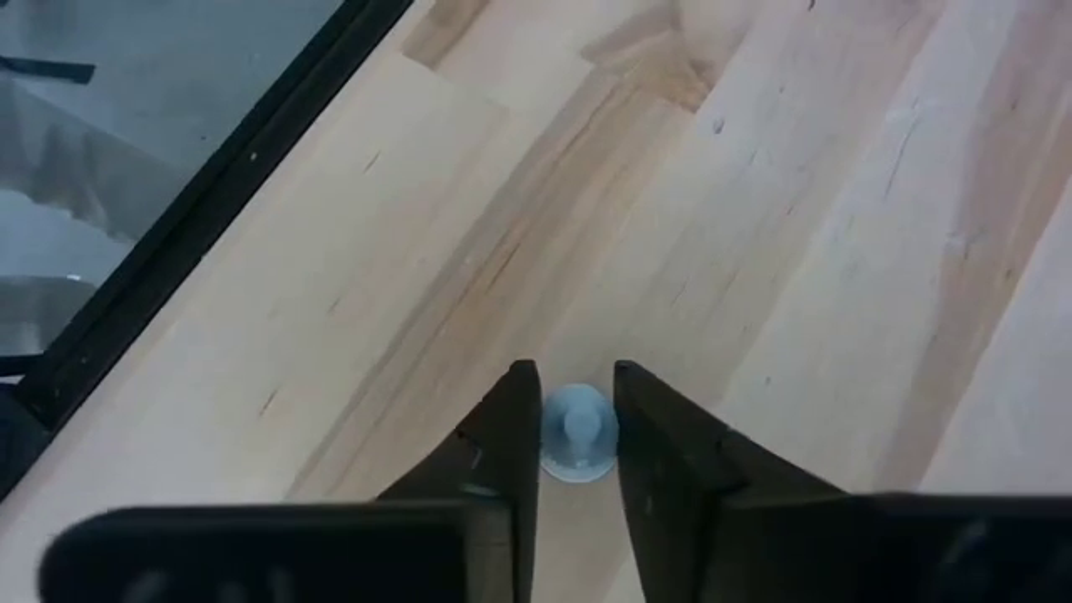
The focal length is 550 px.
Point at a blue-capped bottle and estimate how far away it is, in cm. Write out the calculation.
Position in the image: (577, 431)
Endpoints: (578, 384), (578, 483)
Apparent size = 483 - 384 = 99 px
Physical size ≈ 1.9 cm
Distance from the camera = focal length * physical size / apparent size = 550 * 1.9 / 99 = 10.6 cm
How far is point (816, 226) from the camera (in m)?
0.14
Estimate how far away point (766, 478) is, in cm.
6.2
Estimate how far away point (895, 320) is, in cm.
13.2
